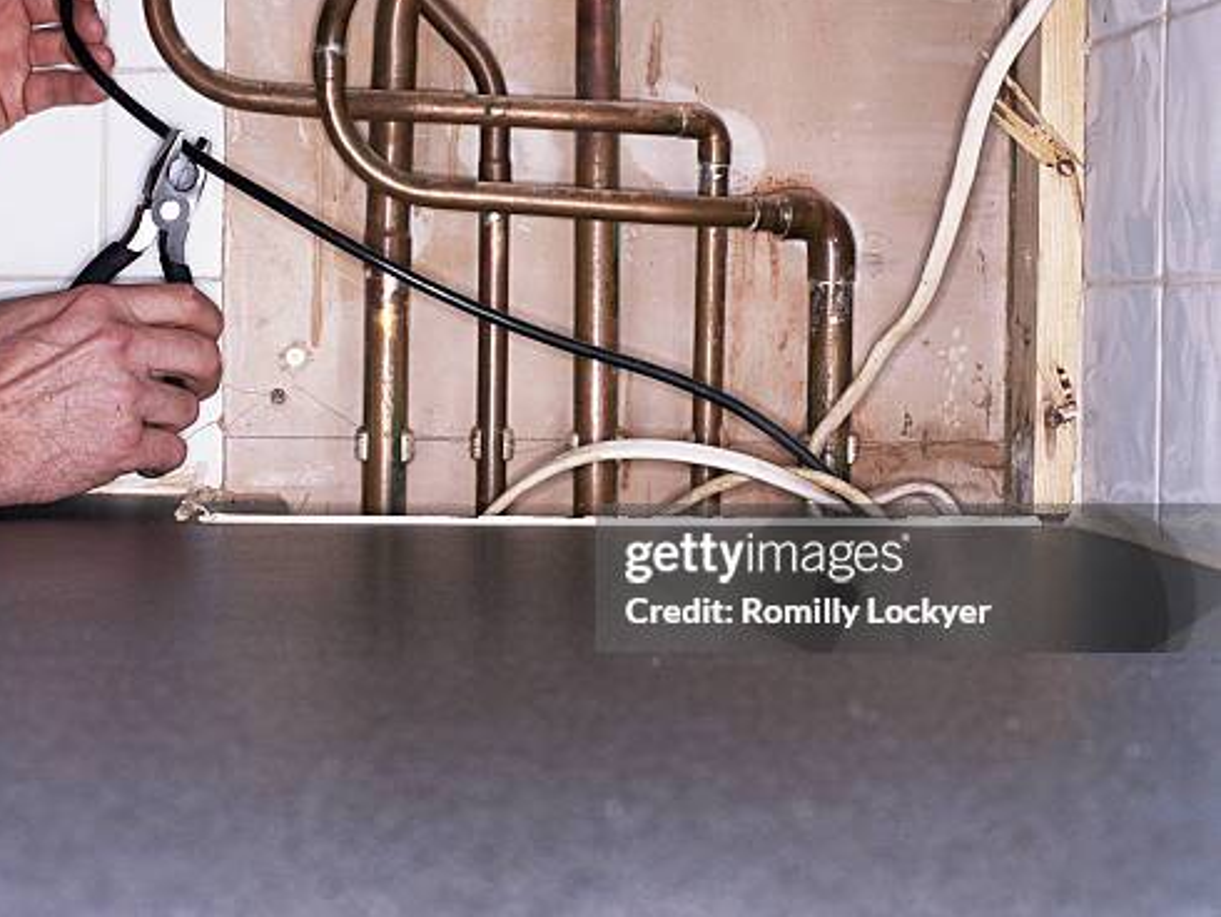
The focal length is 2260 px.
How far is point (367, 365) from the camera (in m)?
1.080
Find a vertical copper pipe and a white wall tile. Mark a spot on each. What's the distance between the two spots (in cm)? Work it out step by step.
Vertical copper pipe: pixel (708, 302), depth ≈ 108.3 cm
White wall tile: pixel (1127, 155), depth ≈ 100.3 cm
Gap across the image ≈ 18.7 cm
Depth gap = 108.3 - 100.3 = 8.0 cm
Distance = √(gap across the image² + depth gap²) = √(18.7² + 8.0²) = 20.3 cm
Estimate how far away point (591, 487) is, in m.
1.065
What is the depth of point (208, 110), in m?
1.100
